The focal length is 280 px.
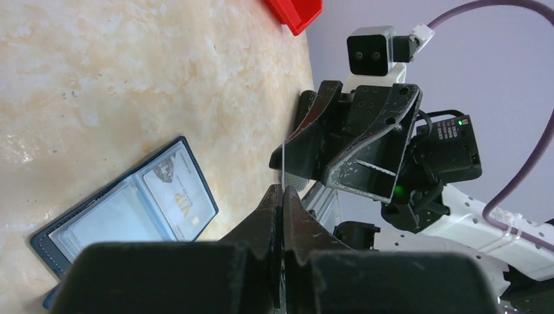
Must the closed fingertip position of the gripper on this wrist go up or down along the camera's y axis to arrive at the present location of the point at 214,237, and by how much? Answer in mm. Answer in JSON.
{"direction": "down", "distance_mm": 79}

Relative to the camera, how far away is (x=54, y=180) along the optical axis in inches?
7.73

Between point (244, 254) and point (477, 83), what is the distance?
750mm

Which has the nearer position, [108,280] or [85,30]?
[108,280]

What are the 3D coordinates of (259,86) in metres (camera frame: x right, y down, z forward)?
(-0.036, -0.115, 0.464)

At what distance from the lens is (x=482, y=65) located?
0.603m

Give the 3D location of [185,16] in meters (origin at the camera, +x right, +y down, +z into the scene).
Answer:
(-0.109, -0.161, 0.320)

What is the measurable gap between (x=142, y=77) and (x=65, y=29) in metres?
0.067

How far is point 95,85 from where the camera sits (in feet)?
0.739

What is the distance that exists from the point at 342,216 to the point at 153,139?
70.1 centimetres

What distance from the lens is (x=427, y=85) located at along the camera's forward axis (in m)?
0.657

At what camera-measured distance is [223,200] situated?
1.199ft

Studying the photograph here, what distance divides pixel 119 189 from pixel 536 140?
0.781m

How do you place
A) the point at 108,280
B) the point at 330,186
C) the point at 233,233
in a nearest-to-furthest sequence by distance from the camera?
1. the point at 108,280
2. the point at 233,233
3. the point at 330,186

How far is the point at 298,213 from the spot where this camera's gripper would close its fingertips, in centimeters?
4.8

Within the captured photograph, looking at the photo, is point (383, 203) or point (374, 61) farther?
point (383, 203)

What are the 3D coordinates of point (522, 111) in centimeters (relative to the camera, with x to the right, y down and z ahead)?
(51.6, -9.8, 59.8)

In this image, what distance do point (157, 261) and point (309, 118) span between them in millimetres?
229

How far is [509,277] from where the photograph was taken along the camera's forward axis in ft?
1.323

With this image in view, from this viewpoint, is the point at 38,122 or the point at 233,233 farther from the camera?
the point at 38,122

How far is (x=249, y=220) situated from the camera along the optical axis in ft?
0.315

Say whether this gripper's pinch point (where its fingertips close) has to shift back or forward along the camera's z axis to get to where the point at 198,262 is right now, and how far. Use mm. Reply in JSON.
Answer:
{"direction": "back", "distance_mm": 118}

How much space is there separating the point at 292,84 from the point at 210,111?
27.8 cm

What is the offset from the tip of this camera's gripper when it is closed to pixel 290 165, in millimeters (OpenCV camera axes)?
(7, -13, 77)

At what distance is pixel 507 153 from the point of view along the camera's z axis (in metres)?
0.635

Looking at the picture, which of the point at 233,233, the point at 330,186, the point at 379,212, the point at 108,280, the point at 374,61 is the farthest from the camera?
the point at 379,212

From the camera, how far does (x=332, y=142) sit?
0.887 ft
